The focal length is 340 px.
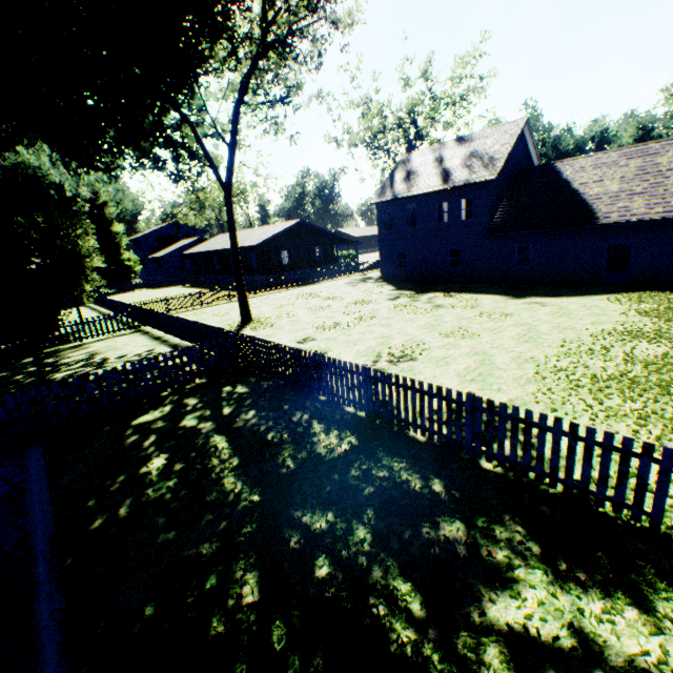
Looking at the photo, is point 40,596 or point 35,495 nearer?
point 40,596

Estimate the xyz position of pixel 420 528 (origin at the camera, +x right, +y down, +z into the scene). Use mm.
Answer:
(1200, 2756, 4832)

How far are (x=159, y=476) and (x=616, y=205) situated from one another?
83.5 ft

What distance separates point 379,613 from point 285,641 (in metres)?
1.04

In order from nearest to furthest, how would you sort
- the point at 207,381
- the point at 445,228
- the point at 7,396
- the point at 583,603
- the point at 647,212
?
1. the point at 583,603
2. the point at 7,396
3. the point at 207,381
4. the point at 647,212
5. the point at 445,228

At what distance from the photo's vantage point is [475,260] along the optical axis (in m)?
25.2

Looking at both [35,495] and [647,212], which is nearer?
[35,495]

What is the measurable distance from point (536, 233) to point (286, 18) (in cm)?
1823

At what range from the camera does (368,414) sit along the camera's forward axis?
7.89 meters

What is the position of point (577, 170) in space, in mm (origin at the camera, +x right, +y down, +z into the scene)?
(16182, -11105, 22562)

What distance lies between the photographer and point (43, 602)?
168 inches

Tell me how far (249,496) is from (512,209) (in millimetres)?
25612

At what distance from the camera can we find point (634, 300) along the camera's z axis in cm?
1547

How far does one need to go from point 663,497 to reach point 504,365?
19.7 ft

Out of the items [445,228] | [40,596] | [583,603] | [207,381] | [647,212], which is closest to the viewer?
[583,603]

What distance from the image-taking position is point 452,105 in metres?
35.6

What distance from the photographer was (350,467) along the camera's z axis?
6277mm

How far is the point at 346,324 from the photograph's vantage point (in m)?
16.8

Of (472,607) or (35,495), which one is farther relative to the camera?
(35,495)

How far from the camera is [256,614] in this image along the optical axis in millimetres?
3924

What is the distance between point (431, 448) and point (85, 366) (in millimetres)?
14842

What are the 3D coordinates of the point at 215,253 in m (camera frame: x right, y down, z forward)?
(-16.46, -11.18, 45.59)

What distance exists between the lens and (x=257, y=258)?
38.1 meters
